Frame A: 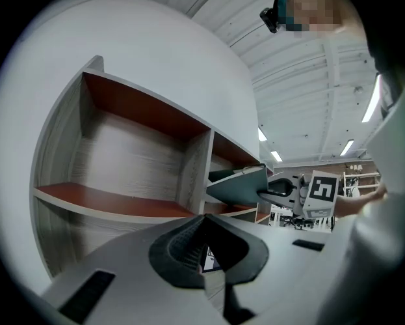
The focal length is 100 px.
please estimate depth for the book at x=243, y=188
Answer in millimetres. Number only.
236
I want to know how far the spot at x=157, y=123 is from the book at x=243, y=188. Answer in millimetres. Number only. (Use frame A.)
280
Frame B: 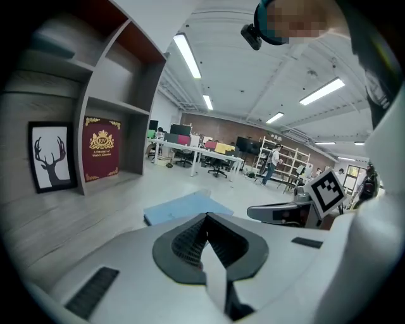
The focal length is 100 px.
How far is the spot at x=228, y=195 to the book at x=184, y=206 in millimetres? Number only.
1911
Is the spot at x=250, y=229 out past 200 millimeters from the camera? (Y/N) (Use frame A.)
N
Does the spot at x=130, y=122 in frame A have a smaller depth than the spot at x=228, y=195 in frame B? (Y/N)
Y
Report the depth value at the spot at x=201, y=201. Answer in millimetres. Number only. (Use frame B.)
307
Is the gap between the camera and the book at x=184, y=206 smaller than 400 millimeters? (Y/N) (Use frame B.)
Y
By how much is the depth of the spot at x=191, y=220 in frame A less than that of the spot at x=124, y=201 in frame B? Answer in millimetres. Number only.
120
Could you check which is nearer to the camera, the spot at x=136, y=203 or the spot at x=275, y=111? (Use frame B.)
spot at x=136, y=203
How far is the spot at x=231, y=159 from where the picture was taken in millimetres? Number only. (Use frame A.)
447
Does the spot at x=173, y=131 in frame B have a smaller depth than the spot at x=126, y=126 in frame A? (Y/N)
N
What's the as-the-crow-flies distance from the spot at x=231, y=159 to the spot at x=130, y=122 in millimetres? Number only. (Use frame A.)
415
